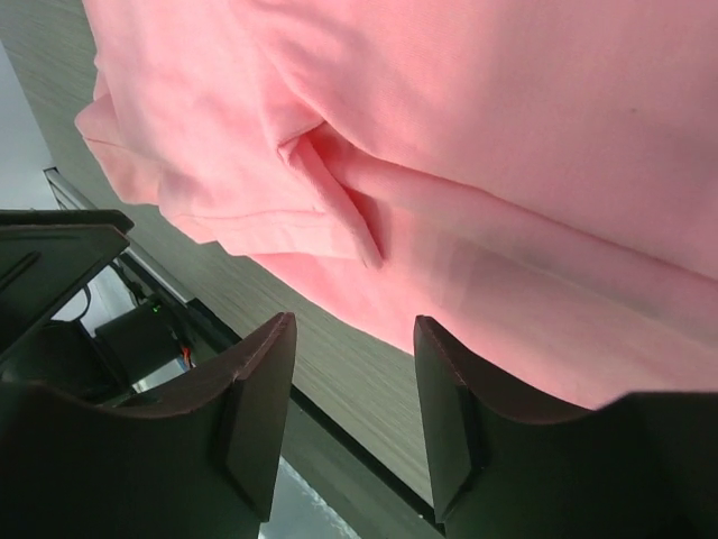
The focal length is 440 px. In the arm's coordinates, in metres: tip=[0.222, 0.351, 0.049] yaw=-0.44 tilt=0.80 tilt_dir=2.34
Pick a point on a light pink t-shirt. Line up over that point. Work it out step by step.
Light pink t-shirt: at (495, 167)
Spot straight below the gripper: (414, 279)
Offset right in the image: about 0.024 m
Offset up in the image: about 0.052 m
Image right, in the arm's axes = (cos(yaw), sin(yaw)) = (cos(-0.44), sin(-0.44)) = (0.905, -0.426)
Image up, in the arm's axes = (-sin(yaw), cos(yaw)) = (0.426, 0.905)
Move = offset right * image right + offset up * image up = 0.024 * (0.905, -0.426) + 0.052 * (0.426, 0.905) = (0.044, 0.037) m
Target = tip + move = (0.222, 0.351) + (0.044, 0.037) = (0.266, 0.388) m
Length of the move = sqrt(0.044^2 + 0.037^2) = 0.057 m
Already lined up (within 0.02 m)? 0.057 >= 0.02, so no
